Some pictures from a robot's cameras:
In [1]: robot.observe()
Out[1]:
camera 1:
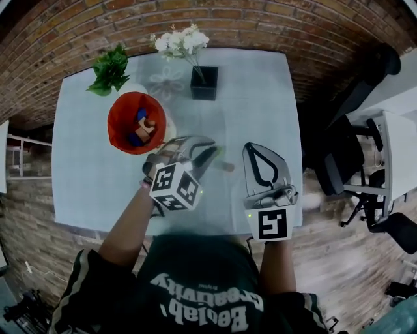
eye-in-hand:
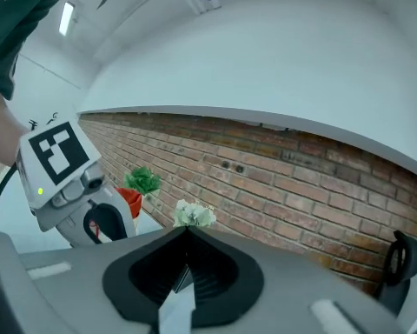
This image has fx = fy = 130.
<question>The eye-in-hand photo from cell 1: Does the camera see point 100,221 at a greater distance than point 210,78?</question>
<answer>no</answer>
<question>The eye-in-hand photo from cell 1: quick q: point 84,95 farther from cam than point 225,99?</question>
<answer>yes</answer>
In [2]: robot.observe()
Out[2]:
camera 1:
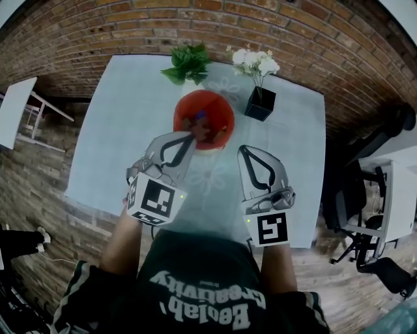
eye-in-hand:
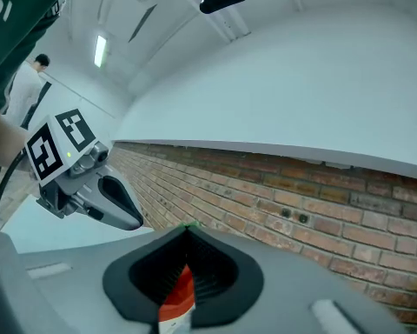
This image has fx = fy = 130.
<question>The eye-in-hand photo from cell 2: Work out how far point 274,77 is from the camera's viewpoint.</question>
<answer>approx. 612 millimetres</answer>
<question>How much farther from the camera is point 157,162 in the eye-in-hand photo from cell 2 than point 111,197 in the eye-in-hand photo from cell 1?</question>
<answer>1064 millimetres</answer>
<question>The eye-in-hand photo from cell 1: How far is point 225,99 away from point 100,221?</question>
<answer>approx. 611 millimetres</answer>
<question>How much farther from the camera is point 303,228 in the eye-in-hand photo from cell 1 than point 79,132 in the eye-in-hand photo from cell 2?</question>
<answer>324 millimetres</answer>
